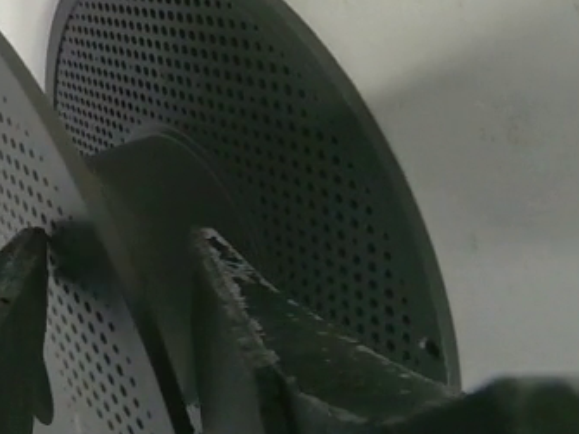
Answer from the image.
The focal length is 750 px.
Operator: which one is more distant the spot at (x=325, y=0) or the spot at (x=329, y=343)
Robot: the spot at (x=325, y=0)
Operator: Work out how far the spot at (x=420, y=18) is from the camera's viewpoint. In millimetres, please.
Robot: 154 millimetres
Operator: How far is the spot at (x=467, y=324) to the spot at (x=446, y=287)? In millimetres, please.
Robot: 9 millimetres
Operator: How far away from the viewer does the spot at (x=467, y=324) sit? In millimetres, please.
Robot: 174 millimetres
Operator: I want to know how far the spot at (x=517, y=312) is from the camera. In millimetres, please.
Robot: 161 millimetres
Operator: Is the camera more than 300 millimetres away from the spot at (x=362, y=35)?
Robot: no
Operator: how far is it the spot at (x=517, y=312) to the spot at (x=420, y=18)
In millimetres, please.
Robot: 61 millimetres
